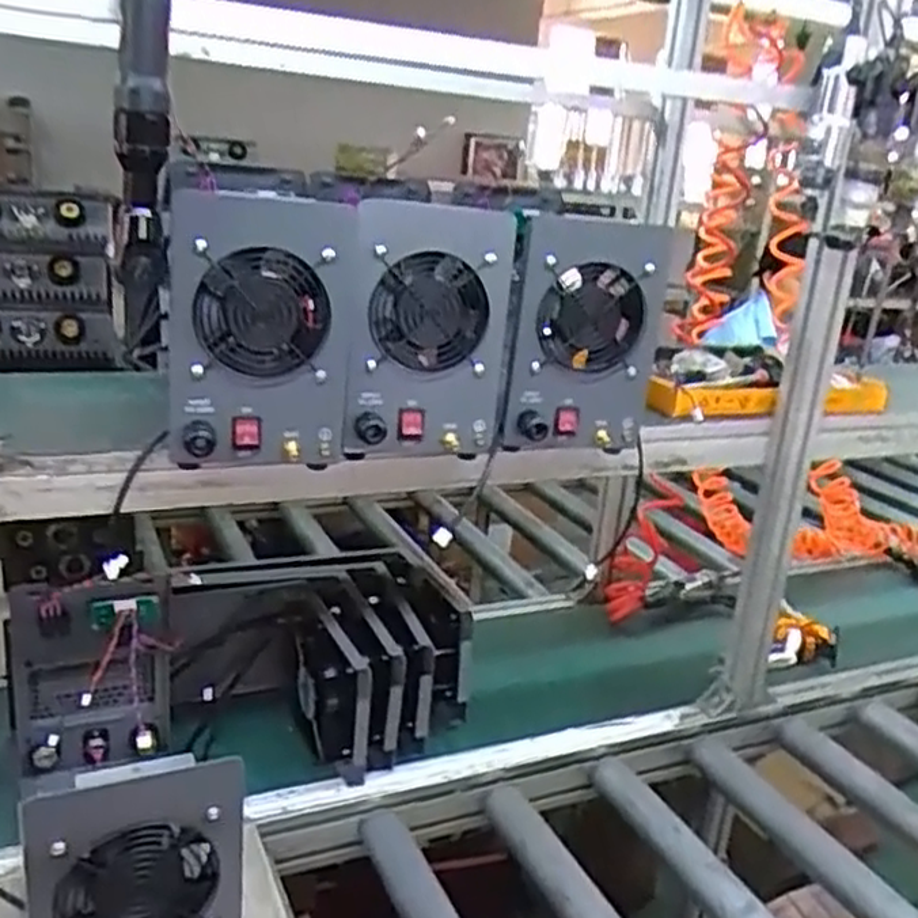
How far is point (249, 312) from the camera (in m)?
0.777
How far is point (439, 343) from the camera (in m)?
0.833
